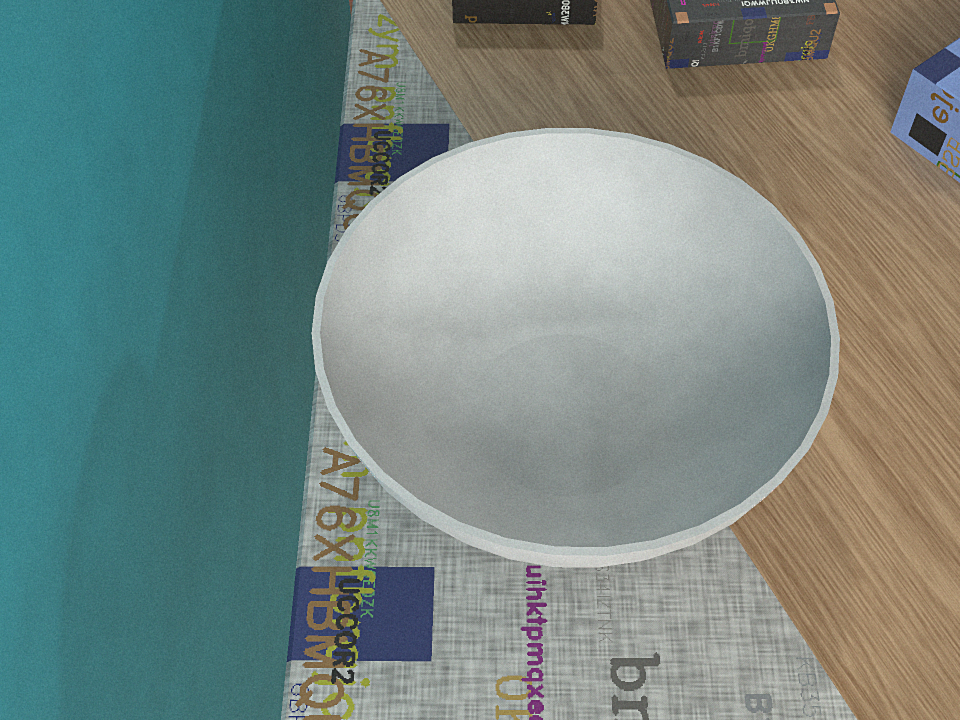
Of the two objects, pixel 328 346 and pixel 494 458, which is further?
pixel 494 458

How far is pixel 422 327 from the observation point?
0.51 m

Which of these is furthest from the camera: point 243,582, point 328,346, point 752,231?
point 243,582

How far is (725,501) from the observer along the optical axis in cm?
45.0

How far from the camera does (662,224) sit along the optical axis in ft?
1.69

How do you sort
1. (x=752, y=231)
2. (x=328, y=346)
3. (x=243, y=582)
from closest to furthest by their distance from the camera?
(x=328, y=346), (x=752, y=231), (x=243, y=582)

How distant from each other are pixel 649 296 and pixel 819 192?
0.11 metres

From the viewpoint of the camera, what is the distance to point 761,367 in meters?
0.49

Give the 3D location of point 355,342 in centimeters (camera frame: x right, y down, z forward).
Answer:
(-4.7, -0.7, 48.1)

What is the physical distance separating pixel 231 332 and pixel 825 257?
0.38 meters

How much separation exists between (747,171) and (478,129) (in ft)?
0.41

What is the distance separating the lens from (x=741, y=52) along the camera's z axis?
61.4 centimetres

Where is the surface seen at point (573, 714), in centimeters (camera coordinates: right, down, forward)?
(3.2, 12.3, 44.1)

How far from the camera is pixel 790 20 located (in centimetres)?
60.0

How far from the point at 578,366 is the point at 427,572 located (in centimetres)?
10.7

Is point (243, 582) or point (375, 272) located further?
point (243, 582)

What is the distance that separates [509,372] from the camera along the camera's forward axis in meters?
0.52

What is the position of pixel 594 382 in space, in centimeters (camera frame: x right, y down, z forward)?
(4.6, 0.9, 51.3)

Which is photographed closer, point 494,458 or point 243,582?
point 494,458

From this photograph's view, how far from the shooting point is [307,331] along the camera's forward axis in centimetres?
109.0

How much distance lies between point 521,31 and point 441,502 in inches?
11.06

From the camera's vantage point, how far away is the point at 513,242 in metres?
0.53

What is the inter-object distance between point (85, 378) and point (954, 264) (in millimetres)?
368
